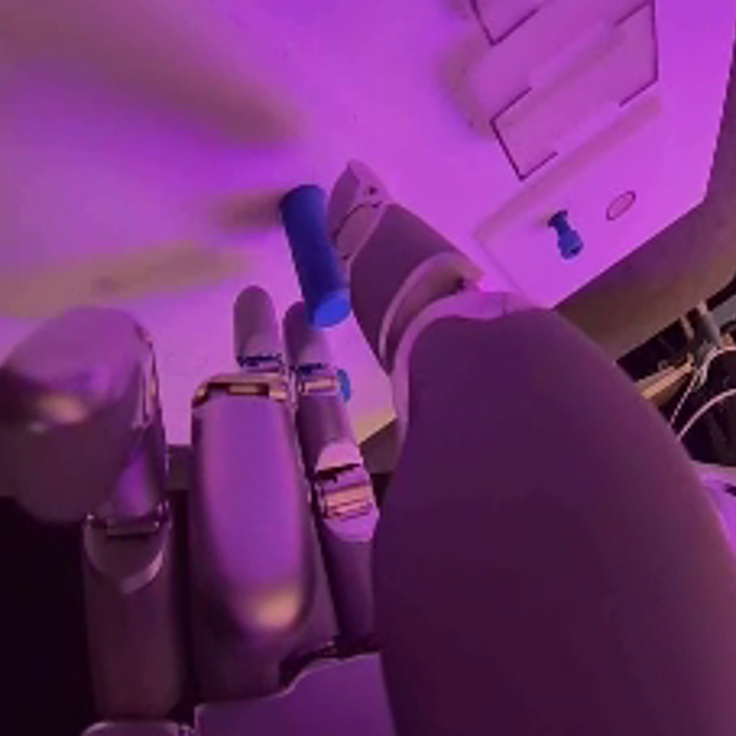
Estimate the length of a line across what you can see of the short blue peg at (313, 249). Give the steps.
Physical size ≈ 4.5 cm
Endpoints: (298, 186), (332, 325)
Size in pixels = sqrt((332 - 298)^2 + (325 - 186)^2) = 143 px
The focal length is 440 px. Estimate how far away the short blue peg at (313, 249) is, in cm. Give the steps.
Depth = focal length * physical size / size in pixels = 440 * 4.5 / 143 = 13.8 cm
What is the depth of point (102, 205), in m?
0.12
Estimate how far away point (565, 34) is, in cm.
11.9
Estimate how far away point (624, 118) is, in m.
0.18
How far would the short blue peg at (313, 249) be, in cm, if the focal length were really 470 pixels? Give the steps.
Depth = focal length * physical size / size in pixels = 470 * 4.5 / 143 = 14.8 cm
